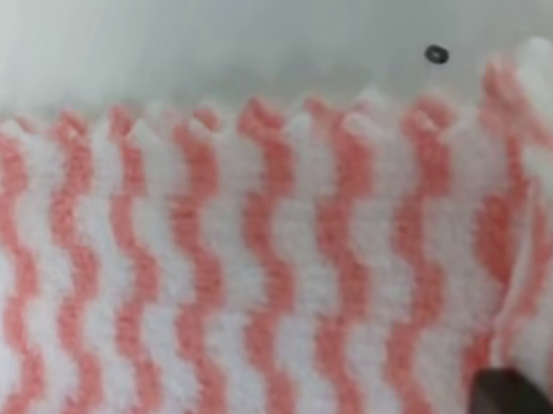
The direct distance between the towel at (226, 339) and the spot at pixel (175, 32) works out to 6.0 centimetres.
From the viewpoint of this photo, the towel at (226, 339) is 16.3 centimetres away.
The spot at pixel (197, 180) appears at a camera distance of 16.4 centimetres.
In the real scene, the spot at pixel (140, 234) and the spot at pixel (89, 341) are separated by 2.5 centimetres, point to point.
